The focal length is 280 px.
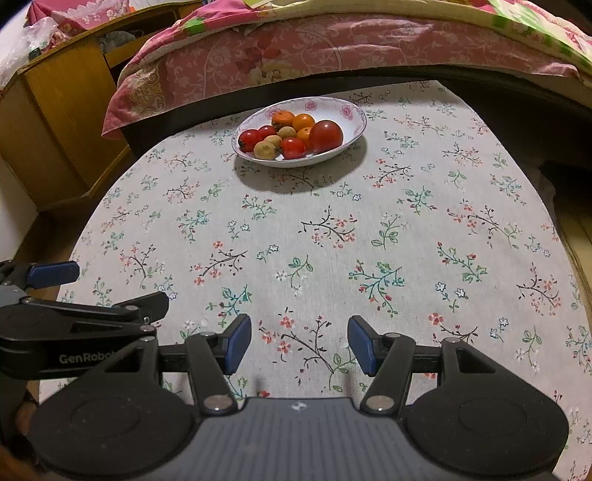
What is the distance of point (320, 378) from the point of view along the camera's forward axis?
0.615ft

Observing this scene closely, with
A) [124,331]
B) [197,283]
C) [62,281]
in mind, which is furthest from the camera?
[197,283]

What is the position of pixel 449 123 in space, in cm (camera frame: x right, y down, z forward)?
(23.0, -20.6, 34.0)

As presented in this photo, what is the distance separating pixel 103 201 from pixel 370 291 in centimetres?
44.9

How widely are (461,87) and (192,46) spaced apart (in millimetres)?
488

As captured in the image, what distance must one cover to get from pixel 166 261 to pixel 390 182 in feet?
0.86

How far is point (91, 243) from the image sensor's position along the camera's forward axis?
327 millimetres

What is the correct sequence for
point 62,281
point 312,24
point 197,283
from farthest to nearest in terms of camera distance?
point 312,24 > point 197,283 > point 62,281

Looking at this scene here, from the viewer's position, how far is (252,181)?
1.089 feet

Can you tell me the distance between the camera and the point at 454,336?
7.23 inches

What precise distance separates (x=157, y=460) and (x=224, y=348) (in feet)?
0.19

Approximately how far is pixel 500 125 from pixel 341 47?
0.34 meters

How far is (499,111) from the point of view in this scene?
0.37m

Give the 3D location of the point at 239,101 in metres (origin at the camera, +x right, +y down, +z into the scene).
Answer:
(-0.106, -0.282, 0.432)

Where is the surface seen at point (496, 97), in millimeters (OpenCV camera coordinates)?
(372, -302, 354)

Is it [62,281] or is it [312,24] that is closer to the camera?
[62,281]

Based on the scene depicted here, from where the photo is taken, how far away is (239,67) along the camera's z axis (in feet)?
1.26

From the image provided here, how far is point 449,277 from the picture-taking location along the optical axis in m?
0.21

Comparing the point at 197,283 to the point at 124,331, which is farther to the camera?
the point at 197,283

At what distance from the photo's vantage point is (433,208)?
0.26 metres

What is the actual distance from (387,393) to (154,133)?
0.60 m

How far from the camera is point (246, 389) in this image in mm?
190

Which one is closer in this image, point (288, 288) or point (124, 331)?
point (124, 331)
